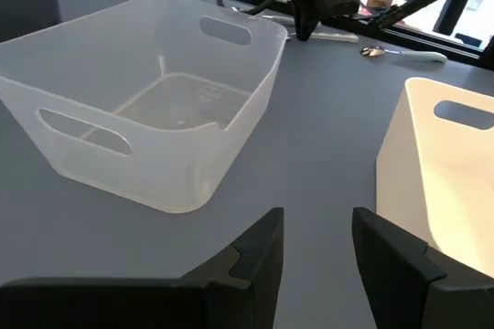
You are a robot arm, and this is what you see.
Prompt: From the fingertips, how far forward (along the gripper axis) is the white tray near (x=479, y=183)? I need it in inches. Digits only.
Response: 6.7

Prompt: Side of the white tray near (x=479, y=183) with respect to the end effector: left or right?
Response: right

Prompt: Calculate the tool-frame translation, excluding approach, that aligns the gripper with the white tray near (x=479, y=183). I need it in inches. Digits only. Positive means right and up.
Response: 6.9, -2.3

